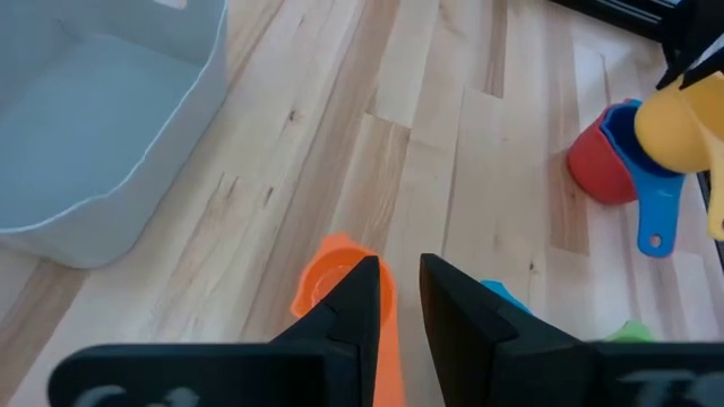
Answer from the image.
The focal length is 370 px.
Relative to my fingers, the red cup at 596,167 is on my right.
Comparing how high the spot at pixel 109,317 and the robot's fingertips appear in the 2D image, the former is lower.
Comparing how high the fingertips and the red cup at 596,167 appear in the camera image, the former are lower.
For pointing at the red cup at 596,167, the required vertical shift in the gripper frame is down.
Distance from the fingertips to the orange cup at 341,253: 12.9 cm.
